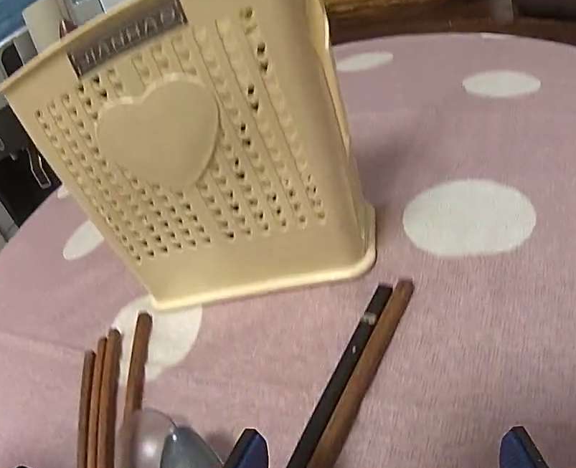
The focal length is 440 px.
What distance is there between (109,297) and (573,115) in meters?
0.35

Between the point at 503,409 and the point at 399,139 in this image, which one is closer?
the point at 503,409

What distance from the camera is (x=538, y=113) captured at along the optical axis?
28.4cm

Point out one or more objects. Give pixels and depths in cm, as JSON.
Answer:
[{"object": "brown chopsticks", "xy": [103, 433], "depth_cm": 18.2}]

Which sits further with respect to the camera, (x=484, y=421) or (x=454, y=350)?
(x=454, y=350)

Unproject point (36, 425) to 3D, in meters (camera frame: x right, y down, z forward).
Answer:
(-0.154, 0.099, 0.211)

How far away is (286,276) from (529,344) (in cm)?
11.8

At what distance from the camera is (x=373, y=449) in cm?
13.7

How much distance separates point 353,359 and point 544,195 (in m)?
0.14

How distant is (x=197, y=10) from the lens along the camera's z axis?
13.7cm

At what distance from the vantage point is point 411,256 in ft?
0.67

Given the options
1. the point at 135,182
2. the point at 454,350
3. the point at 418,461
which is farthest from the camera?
the point at 135,182

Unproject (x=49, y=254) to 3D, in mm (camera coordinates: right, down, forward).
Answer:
(-230, 8, 381)

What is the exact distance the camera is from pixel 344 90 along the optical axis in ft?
1.39

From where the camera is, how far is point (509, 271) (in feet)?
0.58

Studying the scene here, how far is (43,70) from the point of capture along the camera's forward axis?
0.15 meters

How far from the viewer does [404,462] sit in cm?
12.8

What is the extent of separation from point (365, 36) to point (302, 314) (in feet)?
1.82
